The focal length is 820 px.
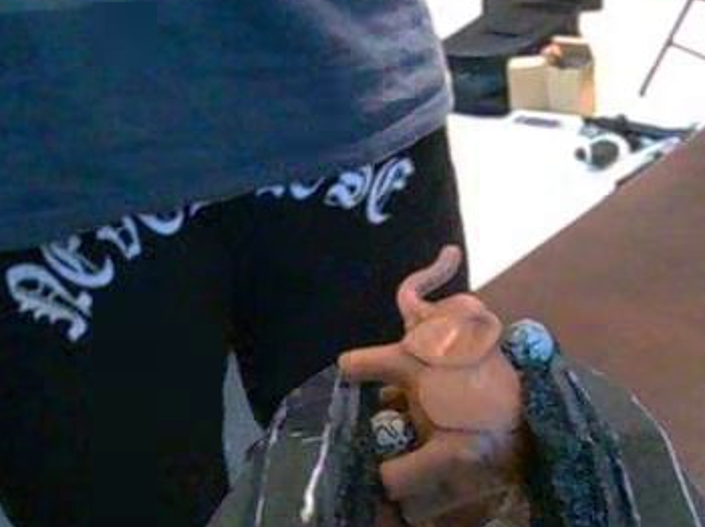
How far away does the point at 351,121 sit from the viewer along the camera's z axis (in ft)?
1.61

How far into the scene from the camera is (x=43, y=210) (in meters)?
0.43

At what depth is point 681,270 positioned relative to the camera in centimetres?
42.4

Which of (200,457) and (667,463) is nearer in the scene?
(667,463)

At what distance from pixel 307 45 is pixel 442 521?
39.0 cm

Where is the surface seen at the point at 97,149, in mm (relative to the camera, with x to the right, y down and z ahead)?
(-134, -60, 432)

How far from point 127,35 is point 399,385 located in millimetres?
364

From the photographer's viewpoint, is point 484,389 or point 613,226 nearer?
point 484,389

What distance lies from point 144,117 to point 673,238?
29.5 centimetres

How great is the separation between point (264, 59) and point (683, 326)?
0.26 meters

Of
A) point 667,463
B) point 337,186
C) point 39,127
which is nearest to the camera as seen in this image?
point 667,463

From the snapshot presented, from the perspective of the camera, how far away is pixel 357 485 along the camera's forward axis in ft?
0.29

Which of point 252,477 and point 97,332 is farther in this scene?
point 97,332

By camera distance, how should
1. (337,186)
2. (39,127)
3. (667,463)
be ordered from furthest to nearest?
(337,186)
(39,127)
(667,463)

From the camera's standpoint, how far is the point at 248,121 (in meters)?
0.46

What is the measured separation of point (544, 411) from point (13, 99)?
387 mm

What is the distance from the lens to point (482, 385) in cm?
9.8

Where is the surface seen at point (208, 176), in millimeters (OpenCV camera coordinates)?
(-81, -49, 460)

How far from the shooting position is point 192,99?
17.48 inches

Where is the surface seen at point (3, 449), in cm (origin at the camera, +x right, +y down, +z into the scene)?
(-21.2, 11.3, 49.2)

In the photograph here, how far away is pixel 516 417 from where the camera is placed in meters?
0.10

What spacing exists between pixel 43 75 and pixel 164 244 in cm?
11.1

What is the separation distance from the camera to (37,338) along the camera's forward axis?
45.7 centimetres
